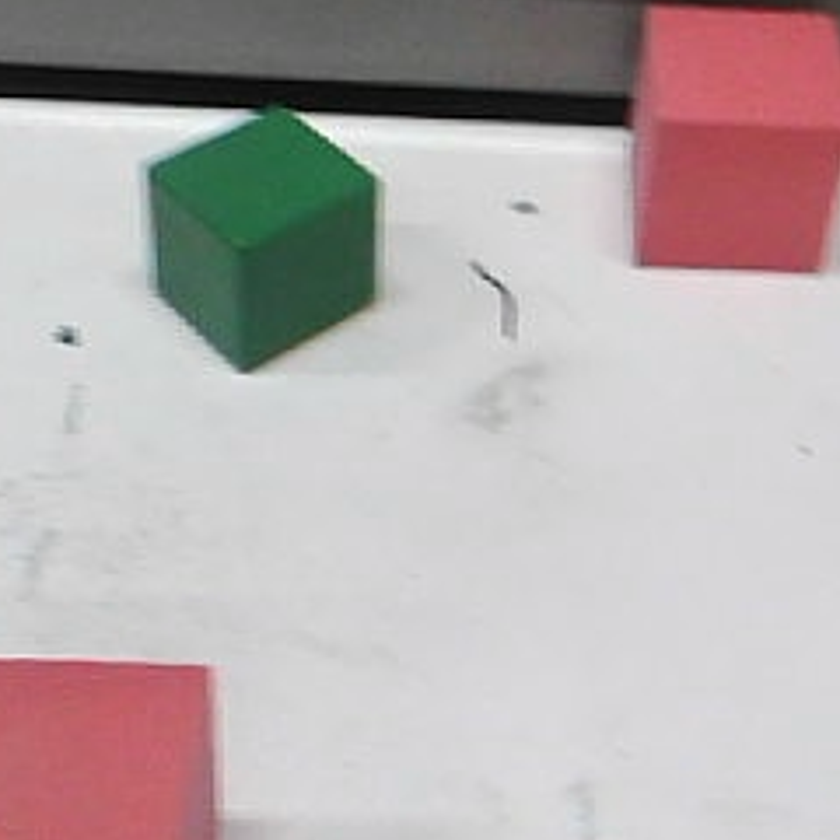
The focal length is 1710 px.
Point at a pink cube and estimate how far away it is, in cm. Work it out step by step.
Pixel: (743, 117)
Opposite edges: (738, 268), (750, 13)
Span in the image = √((750 - 738)² + (268 - 13)²) = 255 px
Physical span ≈ 7.9 cm
Distance from the camera = focal length · physical span / span in the image = 1710 · 7.9 / 255 = 53.0 cm
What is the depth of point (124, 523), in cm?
43.8
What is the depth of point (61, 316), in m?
0.493
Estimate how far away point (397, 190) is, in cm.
54.9
